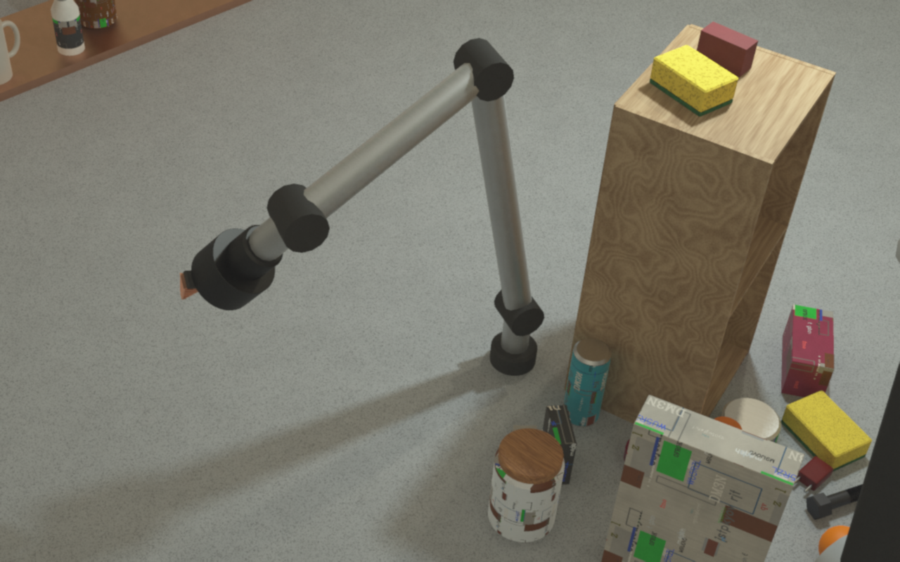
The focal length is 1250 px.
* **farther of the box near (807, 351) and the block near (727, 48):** box
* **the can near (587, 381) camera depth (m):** 1.72
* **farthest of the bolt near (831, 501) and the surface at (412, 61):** surface at (412, 61)
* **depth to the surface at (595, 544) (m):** 1.64
